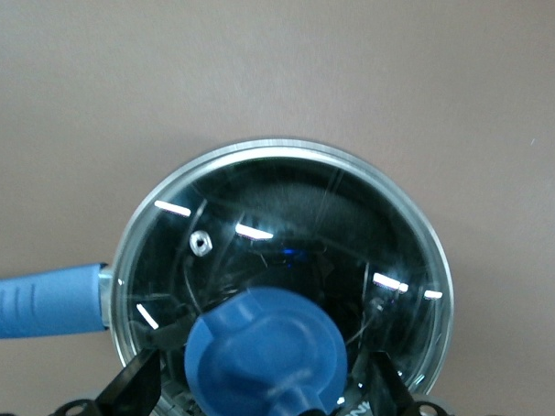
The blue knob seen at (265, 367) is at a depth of 136 mm.
